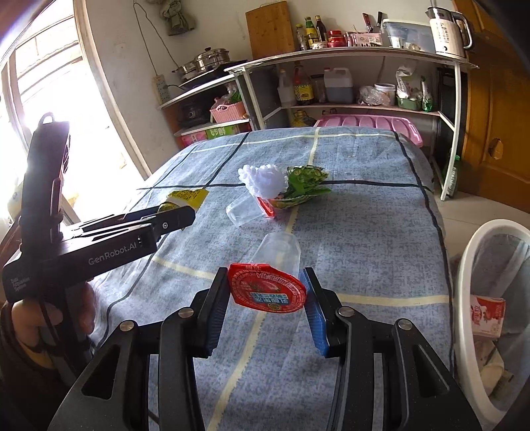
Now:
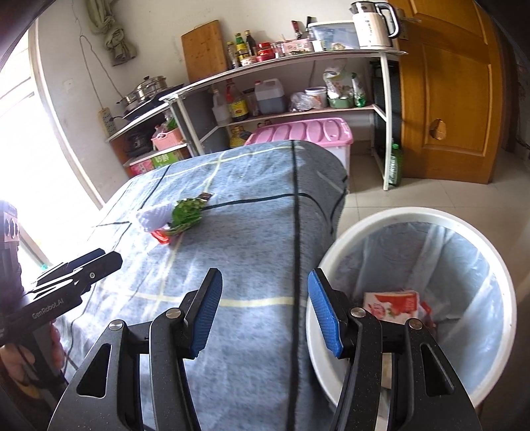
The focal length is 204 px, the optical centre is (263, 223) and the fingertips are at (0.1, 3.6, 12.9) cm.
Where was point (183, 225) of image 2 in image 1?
[302, 197]
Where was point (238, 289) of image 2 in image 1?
[391, 285]
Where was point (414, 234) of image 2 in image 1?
[507, 247]
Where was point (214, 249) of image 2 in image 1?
[351, 232]
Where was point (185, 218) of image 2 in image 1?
[307, 189]
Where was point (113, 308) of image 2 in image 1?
[181, 295]
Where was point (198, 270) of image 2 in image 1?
[334, 256]
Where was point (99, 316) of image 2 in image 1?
[157, 304]
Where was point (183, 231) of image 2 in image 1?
[297, 205]
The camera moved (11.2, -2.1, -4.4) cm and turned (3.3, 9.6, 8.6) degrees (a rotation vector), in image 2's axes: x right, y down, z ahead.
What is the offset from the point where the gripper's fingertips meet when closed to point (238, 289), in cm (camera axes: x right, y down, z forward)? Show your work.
Same point in image 1: (391, 285)
Lens distortion: too large to triangulate
Depth ~ 19.2 cm
Right of the camera ~ -2.5 cm
Down from the camera ~ 6.5 cm
From the fingertips = (right, down, depth) - fingertips = (-2.5, 6.5, 19.2) - (0.1, 3.6, 12.9) = (-2.6, 2.9, 6.3) cm
Between the fingers? no
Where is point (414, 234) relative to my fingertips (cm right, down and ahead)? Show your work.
Same point in image 1: (507, 247)
Lens distortion: too large to triangulate
Depth ~ 20.6 cm
Right of the camera ~ 19.1 cm
Down from the camera ~ 1.4 cm
From the fingertips = (right, down, depth) - fingertips = (19.1, 1.4, 20.6) - (0.1, 3.6, 12.9) = (19.0, -2.2, 7.7) cm
Between the fingers? no
